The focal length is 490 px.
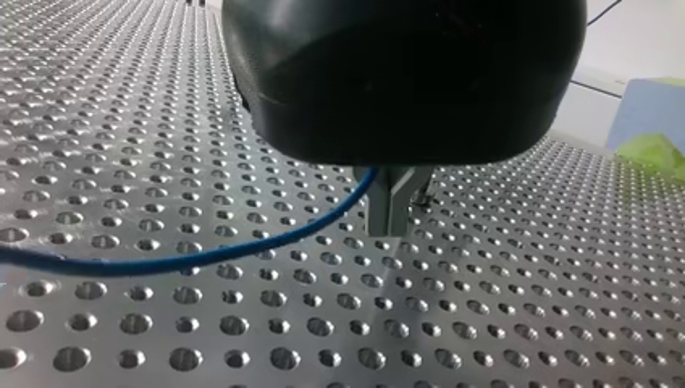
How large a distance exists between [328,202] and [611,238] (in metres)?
0.19

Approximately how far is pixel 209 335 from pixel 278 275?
0.133 ft

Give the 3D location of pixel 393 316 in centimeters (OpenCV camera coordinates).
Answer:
(1.6, 3.8, 17.4)

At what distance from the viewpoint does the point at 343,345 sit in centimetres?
15.2

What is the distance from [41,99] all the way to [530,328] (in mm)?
278

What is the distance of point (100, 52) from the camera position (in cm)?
39.2

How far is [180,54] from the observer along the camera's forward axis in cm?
45.6

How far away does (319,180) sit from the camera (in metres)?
0.28

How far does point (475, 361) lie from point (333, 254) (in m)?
0.07

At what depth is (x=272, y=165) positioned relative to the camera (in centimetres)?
27.8

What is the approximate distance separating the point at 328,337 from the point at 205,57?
39.5cm

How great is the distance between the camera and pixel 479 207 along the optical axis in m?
0.30

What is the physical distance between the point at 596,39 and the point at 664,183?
783 millimetres

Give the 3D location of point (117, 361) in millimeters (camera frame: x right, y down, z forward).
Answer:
(-57, 38, 122)

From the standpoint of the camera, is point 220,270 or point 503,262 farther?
point 503,262

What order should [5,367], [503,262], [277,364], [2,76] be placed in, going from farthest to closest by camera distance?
[2,76] > [503,262] > [277,364] > [5,367]

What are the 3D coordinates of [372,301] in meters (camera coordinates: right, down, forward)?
(0.009, 0.034, 0.178)

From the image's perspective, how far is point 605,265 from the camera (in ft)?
0.90

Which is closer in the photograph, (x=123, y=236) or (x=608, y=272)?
(x=123, y=236)

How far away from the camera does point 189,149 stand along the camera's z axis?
0.889 feet

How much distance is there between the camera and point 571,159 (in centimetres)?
48.8

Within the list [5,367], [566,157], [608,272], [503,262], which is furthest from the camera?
[566,157]
